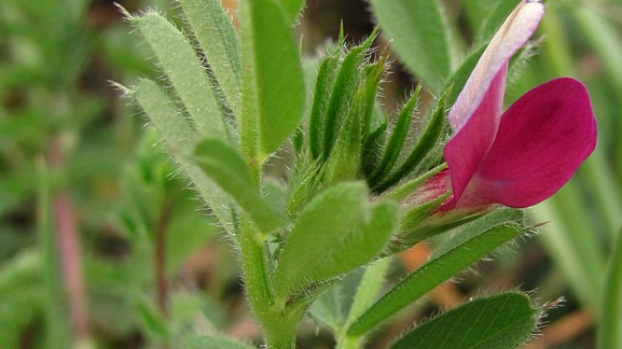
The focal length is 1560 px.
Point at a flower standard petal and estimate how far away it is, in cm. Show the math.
Location: (486, 96)
Edges: (454, 201), (525, 1)
Apparent span = √((525 - 454)² + (201 - 1)²) = 212 px
Physical span ≈ 1.4 cm
Depth = focal length × physical span / apparent span = 1560 × 1.4 / 212 = 10.3 cm
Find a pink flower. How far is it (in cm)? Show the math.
Location: (516, 133)
Edges: (484, 208), (542, 5)
Apparent span = √((542 - 484)² + (208 - 5)²) = 211 px
Physical span ≈ 1.4 cm
Depth = focal length × physical span / apparent span = 1560 × 1.4 / 211 = 10.4 cm
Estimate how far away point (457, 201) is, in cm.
10.5
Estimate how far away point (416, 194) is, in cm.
10.8
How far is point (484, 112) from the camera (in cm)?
10.1
